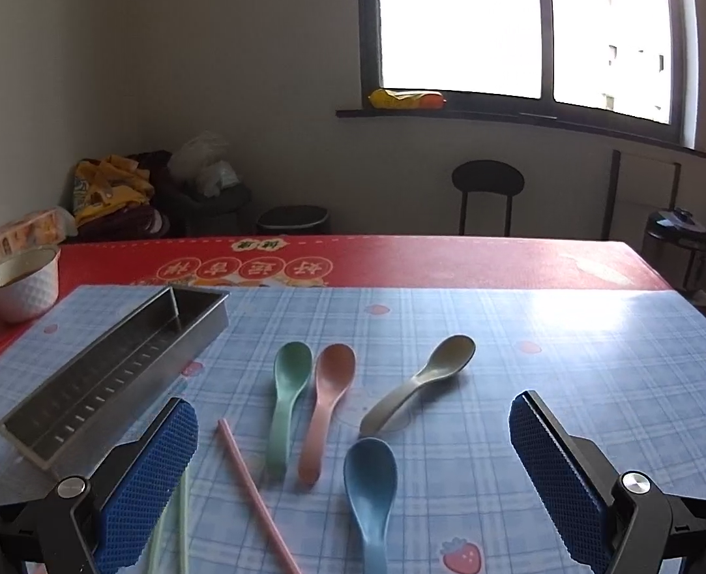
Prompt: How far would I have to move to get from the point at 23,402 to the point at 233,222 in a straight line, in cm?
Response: 115.4 centimetres.

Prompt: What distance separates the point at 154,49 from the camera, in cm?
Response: 118.6 centimetres.

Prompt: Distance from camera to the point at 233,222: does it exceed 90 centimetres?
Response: Yes.

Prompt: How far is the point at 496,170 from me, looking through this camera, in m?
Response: 1.227 metres.

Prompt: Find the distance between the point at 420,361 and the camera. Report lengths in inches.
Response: 15.3 inches.

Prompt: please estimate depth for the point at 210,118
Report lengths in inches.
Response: 51.2 inches.

